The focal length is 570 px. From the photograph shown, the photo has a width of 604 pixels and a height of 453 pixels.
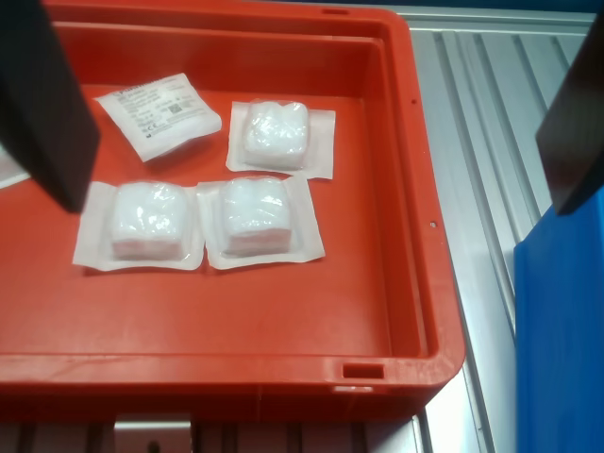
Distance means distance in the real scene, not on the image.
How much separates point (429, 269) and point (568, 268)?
8.6cm

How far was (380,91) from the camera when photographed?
1.472 ft

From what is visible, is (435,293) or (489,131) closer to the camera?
(435,293)

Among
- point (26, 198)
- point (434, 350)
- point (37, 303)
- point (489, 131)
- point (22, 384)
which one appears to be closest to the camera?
point (22, 384)

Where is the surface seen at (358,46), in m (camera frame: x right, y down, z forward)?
(0.045, -0.139, 0.462)

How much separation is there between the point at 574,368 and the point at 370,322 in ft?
0.422

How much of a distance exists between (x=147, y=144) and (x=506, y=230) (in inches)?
11.04

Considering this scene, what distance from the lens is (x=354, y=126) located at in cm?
48.9

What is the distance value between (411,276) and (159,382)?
157 mm

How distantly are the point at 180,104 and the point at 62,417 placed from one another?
0.237 m

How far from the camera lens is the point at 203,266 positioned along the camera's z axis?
15.98 inches

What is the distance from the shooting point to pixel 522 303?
0.406 meters

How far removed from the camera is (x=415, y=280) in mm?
346

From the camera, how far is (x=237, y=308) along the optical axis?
1.286 feet

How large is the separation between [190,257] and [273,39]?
0.605 ft

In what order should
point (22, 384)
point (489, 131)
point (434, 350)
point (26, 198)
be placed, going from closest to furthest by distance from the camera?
point (22, 384) → point (434, 350) → point (26, 198) → point (489, 131)

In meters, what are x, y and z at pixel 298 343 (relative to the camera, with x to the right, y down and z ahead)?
(-0.002, 0.082, 0.382)

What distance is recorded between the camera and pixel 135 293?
0.391 meters

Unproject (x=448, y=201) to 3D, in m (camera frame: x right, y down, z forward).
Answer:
(0.116, -0.015, 0.459)

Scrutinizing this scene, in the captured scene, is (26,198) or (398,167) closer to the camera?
(398,167)

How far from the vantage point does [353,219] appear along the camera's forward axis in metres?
0.438

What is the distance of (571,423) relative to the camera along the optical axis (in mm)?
310

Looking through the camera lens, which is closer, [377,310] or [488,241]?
[377,310]
